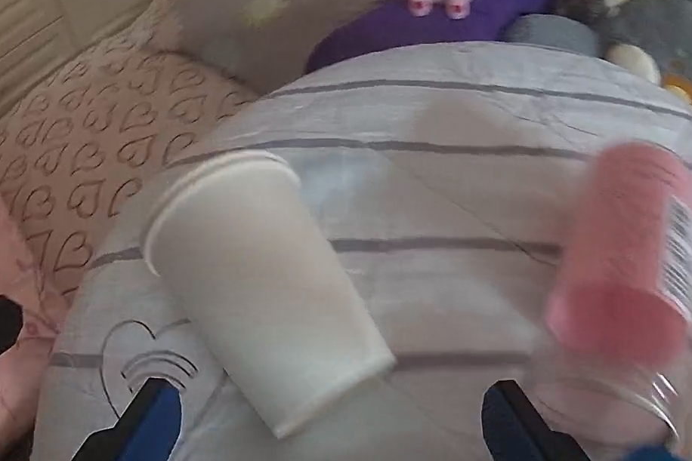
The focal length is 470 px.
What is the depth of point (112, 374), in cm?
19.9
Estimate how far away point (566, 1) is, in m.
0.735
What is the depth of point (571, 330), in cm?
15.9
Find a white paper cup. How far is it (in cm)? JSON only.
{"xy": [230, 237], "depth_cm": 16.1}
